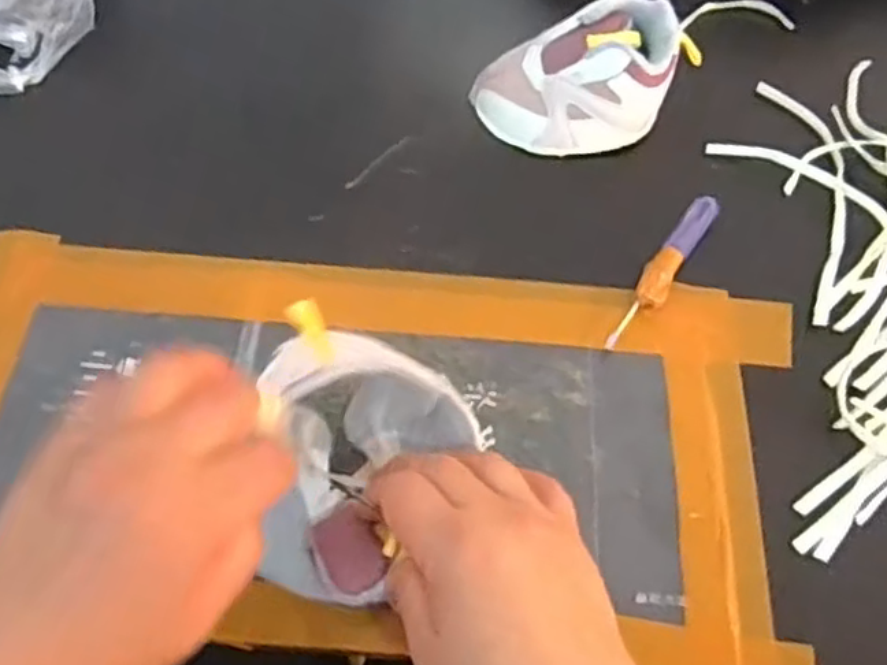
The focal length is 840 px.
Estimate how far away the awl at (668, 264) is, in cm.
48.7
